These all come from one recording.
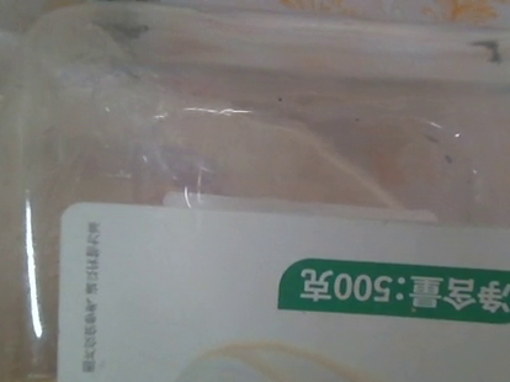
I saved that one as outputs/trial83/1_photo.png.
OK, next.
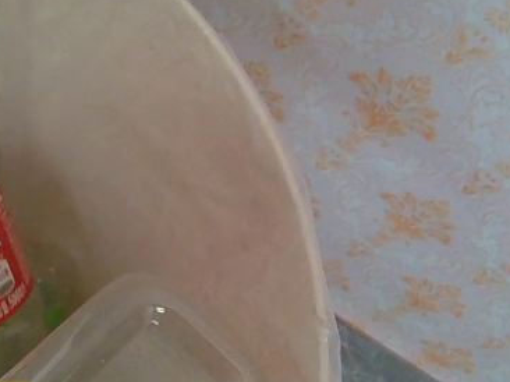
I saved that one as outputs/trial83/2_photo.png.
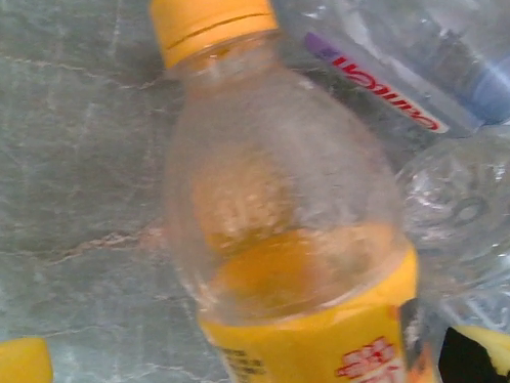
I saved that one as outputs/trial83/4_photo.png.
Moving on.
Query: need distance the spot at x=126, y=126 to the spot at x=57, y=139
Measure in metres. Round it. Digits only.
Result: 0.02
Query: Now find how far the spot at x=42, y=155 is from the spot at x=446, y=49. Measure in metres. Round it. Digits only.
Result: 0.13
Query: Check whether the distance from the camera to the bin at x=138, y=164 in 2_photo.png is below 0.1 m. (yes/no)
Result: no
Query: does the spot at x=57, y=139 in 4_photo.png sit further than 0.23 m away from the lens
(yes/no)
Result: no
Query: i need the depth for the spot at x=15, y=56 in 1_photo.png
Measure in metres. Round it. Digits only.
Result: 0.19
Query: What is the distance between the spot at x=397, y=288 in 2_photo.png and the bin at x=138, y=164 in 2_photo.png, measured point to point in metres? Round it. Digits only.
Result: 0.29
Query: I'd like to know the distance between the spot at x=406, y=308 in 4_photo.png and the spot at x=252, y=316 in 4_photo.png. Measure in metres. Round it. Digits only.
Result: 0.03
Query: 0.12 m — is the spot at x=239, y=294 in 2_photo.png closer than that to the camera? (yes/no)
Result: no
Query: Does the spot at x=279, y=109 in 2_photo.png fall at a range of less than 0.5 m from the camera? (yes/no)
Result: yes
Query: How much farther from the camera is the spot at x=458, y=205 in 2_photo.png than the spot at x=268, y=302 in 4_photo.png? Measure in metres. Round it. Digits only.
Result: 0.25
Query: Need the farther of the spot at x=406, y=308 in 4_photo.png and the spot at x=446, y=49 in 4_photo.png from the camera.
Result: spot at x=446, y=49 in 4_photo.png
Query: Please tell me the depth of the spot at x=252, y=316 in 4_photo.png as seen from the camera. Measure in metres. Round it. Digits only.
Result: 0.09
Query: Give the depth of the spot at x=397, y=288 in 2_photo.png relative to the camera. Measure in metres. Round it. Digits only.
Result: 0.43
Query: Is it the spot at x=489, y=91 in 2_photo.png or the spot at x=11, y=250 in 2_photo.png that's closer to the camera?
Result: spot at x=11, y=250 in 2_photo.png
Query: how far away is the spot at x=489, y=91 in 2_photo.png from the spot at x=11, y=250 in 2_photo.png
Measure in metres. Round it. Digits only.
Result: 0.23
